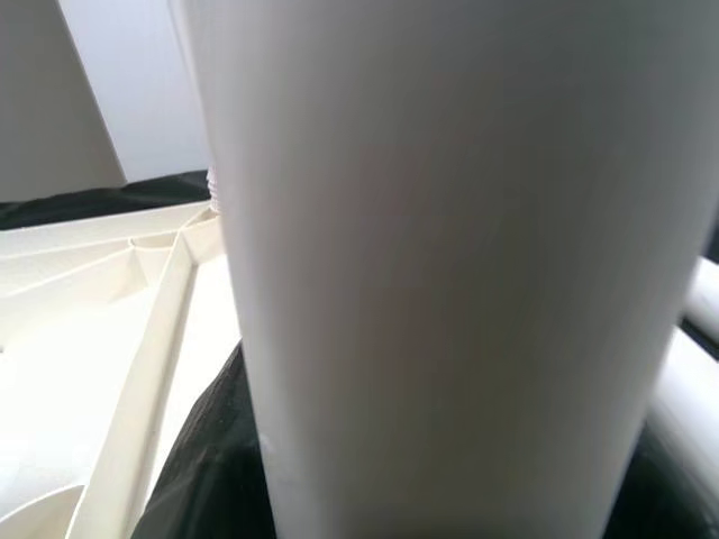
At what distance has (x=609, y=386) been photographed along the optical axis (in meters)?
0.06

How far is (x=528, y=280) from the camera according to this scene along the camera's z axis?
0.157ft

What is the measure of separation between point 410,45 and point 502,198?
0.054 feet

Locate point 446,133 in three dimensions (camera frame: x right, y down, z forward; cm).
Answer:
(0.8, -1.2, 4.2)

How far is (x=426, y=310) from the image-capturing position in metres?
0.05

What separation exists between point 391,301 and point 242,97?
0.03 meters

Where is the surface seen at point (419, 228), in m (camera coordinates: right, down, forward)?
(0.006, -0.004, 0.046)

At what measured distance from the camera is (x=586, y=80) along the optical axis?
0.04 meters

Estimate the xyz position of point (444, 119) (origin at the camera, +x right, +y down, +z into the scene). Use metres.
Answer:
(0.008, -0.013, 0.041)

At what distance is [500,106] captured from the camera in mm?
41

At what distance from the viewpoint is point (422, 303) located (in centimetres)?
4.9

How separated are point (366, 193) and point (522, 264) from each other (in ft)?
0.06

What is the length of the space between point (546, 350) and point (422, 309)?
16 mm

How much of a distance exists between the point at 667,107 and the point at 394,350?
0.04 m

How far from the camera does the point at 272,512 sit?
0.208 feet

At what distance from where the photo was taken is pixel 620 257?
0.162 ft

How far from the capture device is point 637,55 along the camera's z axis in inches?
1.58
